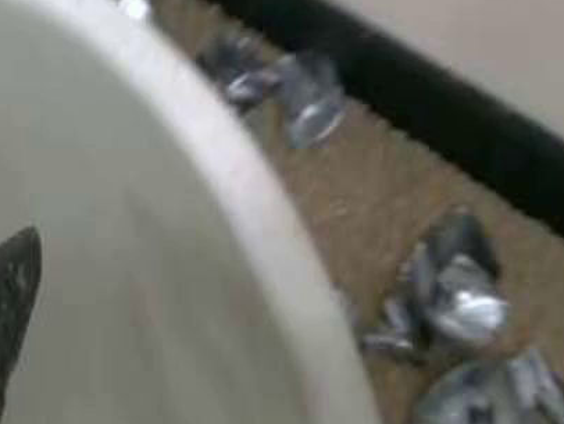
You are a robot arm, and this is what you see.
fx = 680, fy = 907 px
Between the spot at [89, 88] and the spot at [343, 249], the greater distance from the camera belongs to the spot at [343, 249].
The Euclidean distance from the spot at [420, 157] to the spot at [2, 180] measures 0.316 meters.
The Euclidean distance from the spot at [502, 263] to the spot at [14, 29] measures 0.343 meters.
Measured from the camera, the farther of the spot at [2, 180] and the spot at [229, 64] is the spot at [229, 64].
Of the spot at [14, 29] and the spot at [420, 157], the one in front from the camera's view is the spot at [14, 29].
